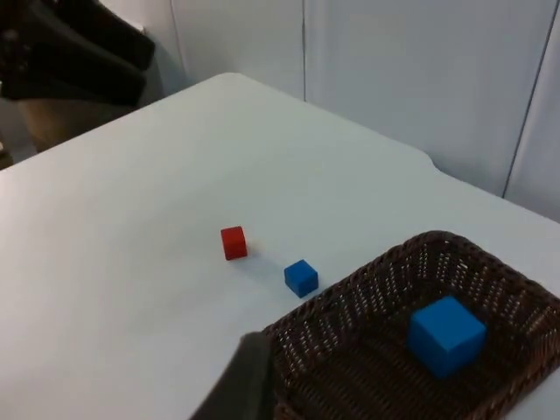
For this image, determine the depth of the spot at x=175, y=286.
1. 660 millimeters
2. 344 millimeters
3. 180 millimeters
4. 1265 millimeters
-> 1
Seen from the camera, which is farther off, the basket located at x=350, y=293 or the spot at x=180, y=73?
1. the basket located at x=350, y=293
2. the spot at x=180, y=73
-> 2
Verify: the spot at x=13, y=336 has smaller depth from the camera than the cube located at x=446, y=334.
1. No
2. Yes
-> 1
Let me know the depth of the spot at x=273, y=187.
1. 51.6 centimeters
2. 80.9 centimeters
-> 2
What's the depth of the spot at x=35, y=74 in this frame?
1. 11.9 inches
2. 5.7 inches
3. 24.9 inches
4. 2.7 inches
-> 1
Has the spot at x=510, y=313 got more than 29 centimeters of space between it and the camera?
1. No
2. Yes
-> 2
